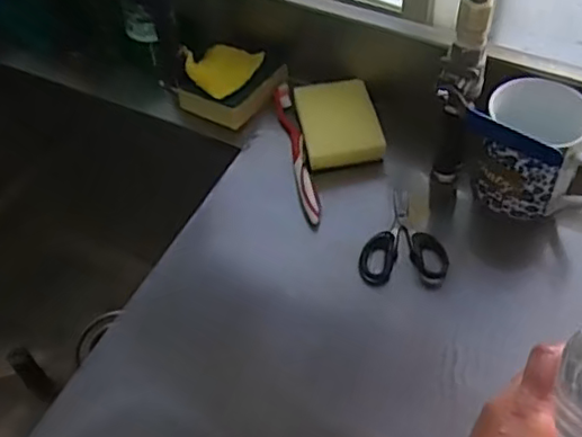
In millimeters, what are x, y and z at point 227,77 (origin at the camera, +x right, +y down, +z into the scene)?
(-67, -151, 725)

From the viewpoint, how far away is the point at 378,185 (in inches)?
26.78

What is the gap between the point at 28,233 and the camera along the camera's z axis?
116.3 cm

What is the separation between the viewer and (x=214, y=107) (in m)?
0.72

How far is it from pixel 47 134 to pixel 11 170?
8.3cm

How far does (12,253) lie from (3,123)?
0.709 feet

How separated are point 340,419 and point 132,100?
0.47 m

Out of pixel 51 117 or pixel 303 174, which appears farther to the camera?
pixel 51 117

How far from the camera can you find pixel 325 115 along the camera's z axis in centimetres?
68.6

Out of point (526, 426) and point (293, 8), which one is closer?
point (526, 426)

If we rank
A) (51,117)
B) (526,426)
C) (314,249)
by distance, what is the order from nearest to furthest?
1. (526,426)
2. (314,249)
3. (51,117)

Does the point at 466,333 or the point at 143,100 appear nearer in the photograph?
the point at 466,333

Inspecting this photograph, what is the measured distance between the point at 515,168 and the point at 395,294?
0.15 metres

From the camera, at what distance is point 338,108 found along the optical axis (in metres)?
0.68

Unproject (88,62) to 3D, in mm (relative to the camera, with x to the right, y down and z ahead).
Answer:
(-240, -185, 815)

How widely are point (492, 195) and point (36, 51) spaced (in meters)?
0.64

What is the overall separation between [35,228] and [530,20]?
0.86 metres

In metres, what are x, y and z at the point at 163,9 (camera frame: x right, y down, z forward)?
(-0.125, -0.206, 0.673)

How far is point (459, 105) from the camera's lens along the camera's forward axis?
1.776ft

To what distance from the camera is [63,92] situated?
1.14 meters

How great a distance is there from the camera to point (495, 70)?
604 millimetres

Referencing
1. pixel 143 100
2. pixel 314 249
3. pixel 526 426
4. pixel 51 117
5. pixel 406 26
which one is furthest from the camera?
pixel 51 117

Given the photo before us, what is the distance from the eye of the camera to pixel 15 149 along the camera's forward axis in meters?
1.13
